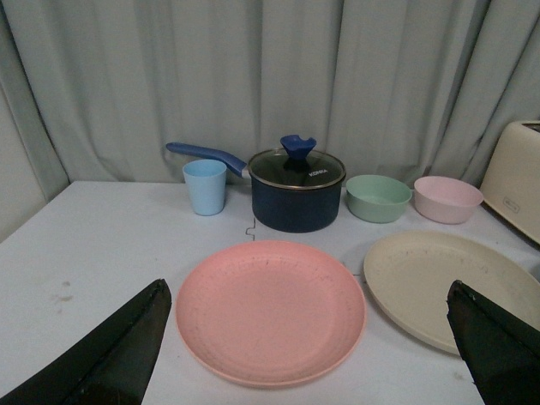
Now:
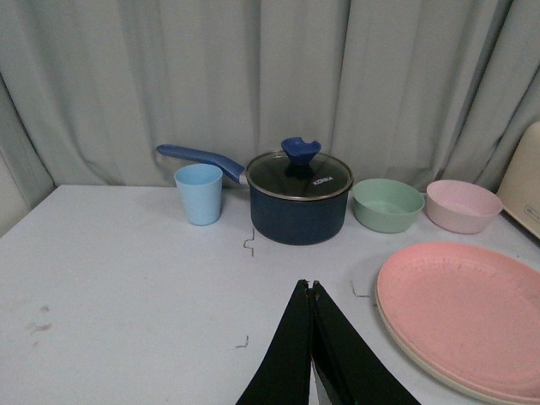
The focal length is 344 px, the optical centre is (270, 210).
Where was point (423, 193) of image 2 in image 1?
[412, 188]
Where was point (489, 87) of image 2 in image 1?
[468, 90]
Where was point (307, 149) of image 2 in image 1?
[304, 145]
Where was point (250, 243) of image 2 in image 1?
[252, 230]
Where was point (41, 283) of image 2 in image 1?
[61, 263]
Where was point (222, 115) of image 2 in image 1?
[226, 115]
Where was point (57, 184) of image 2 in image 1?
[71, 180]
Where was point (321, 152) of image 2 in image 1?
[317, 149]
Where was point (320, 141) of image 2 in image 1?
[315, 138]
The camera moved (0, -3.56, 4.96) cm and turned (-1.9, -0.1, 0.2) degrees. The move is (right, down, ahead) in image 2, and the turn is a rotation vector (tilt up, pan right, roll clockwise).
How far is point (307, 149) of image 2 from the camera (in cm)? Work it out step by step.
In image 1: (304, 145)
Lens distortion: small
Corrected for the turn = (304, 145) rotated by (1.9, 0.1, -0.2) degrees = (305, 133)
Parallax in y = 133 - 149 = -16 px
Pixels from centre = 133 - 210 = -77 px
Depth = (focal length · move down - pixels from centre · move ahead) / parallax = (344 · (-3.56) - (-77) · 4.96) / (-16) = (-1224.64 - (-381.92)) / (-16) = -842.72 / (-16) = 52.7 cm
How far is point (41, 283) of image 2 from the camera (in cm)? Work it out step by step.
In image 1: (61, 263)
Lens distortion: small
Corrected for the turn = (61, 263) rotated by (1.9, 0.1, -0.2) degrees = (63, 252)
Parallax in y = 252 - 283 = -31 px
Pixels from centre = 252 - 210 = 42 px
Depth = (focal length · move down - pixels from centre · move ahead) / parallax = (344 · (-3.56) - 42 · 4.96) / (-31) = (-1224.64 - 208.32) / (-31) = -1432.96 / (-31) = 46.2 cm
